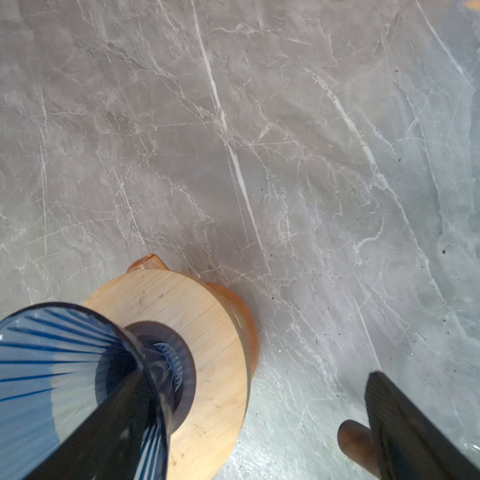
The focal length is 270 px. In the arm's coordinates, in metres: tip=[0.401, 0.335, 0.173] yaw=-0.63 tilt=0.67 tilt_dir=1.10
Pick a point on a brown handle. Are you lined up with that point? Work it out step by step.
Brown handle: at (354, 434)
Where the gripper would land, going straight down: (279, 325)
Error right in the picture ≈ 0.053 m
Error up in the picture ≈ -0.061 m
Picture right, in the arm's axes = (cos(yaw), sin(yaw)) = (cos(-0.63), sin(-0.63)) = (0.808, -0.589)
Picture up, in the arm's axes = (-sin(yaw), cos(yaw)) = (0.589, 0.808)
Move = error right × picture right + error up × picture up = 0.053 × (0.808, -0.589) + (-0.061) × (0.589, 0.808) = (0.007, -0.081) m
Target = tip + move = (0.401, 0.335) + (0.007, -0.081) = (0.408, 0.254) m
Distance to move = √(0.007² + (-0.081)²) = 0.081 m
Lined up (within 0.02 m)? 0.081 ≥ 0.02, so no
